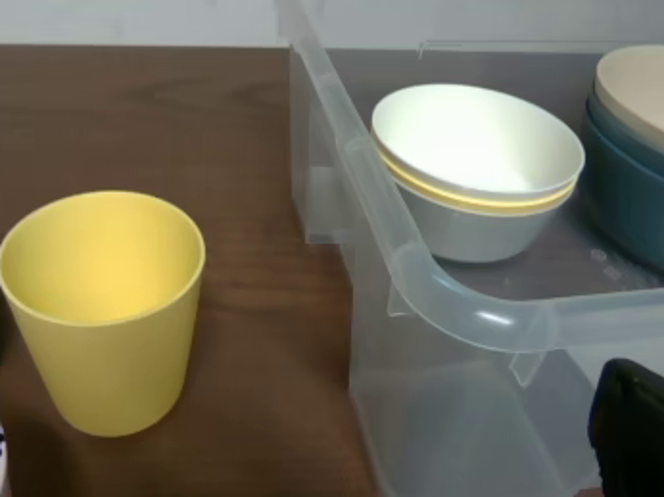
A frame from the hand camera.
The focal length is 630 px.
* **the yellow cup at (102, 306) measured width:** 68 mm
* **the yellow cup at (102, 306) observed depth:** 283 mm
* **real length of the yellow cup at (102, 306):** 101 mm
